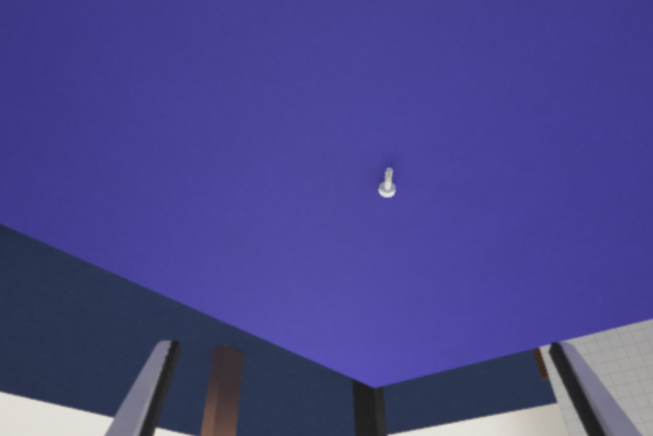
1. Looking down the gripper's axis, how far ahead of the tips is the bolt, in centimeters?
20.5cm
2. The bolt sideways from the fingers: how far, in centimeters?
right: 3.4cm
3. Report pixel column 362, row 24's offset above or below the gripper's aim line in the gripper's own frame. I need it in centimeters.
up: 4.0cm
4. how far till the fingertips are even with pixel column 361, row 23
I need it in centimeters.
17.5cm
